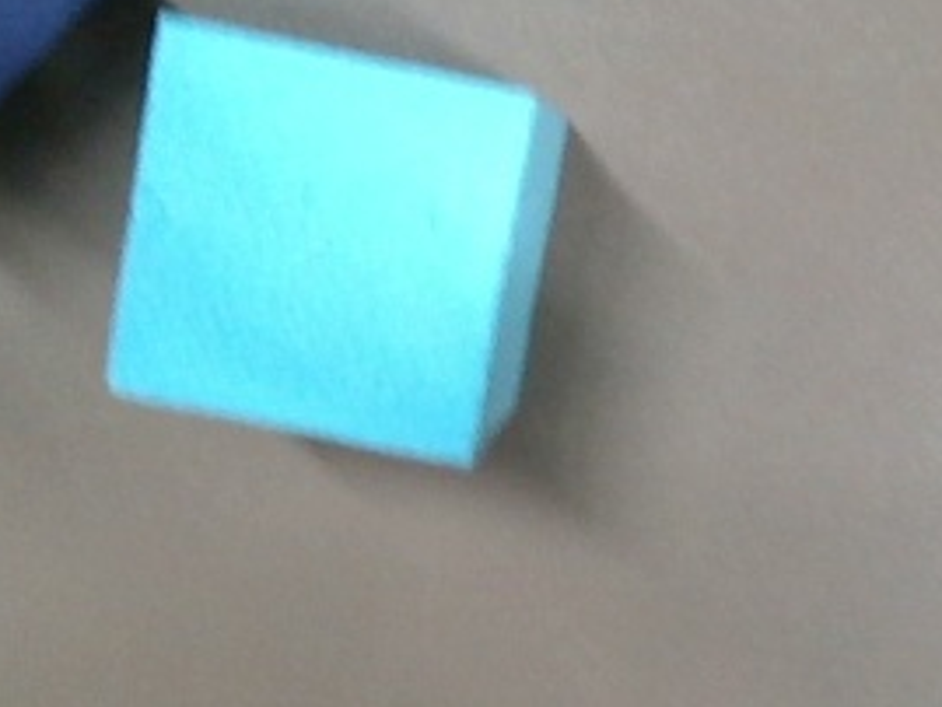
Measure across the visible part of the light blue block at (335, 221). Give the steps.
Physical size ≈ 5.9 cm
Endpoints: (291, 432), (370, 59)
Size in pixels = √((370 − 291)² + (432 − 59)²) = 381 px
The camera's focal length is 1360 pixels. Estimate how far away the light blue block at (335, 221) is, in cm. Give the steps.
Distance = focal length × physical size / size in pixels = 1360 × 5.9 / 381 = 21.1 cm
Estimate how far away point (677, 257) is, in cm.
27.1
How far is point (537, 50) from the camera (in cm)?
26.5
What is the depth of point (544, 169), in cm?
23.7
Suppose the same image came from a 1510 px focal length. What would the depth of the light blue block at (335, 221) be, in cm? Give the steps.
Distance = focal length × physical size / size in pixels = 1510 × 5.9 / 381 = 23.4 cm
